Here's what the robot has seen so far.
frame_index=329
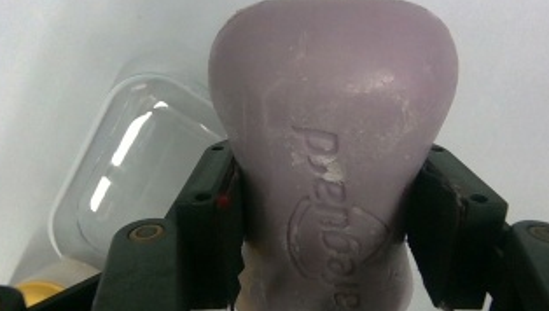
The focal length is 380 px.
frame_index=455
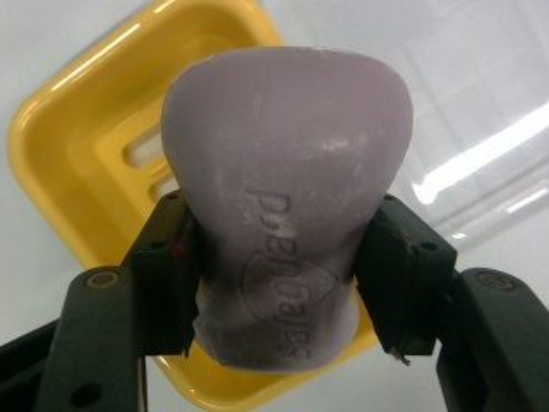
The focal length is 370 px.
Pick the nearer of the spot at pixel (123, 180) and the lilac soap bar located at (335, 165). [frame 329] The lilac soap bar located at (335, 165).
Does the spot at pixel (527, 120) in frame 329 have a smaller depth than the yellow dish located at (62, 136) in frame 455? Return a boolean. False
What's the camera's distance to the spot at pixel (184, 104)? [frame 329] 17.0 centimeters.
